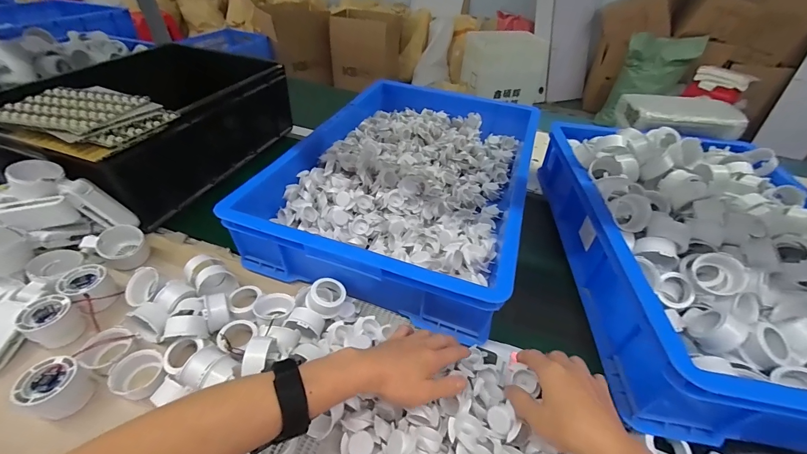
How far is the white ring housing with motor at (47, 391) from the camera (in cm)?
38.1
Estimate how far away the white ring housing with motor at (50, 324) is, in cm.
44.1
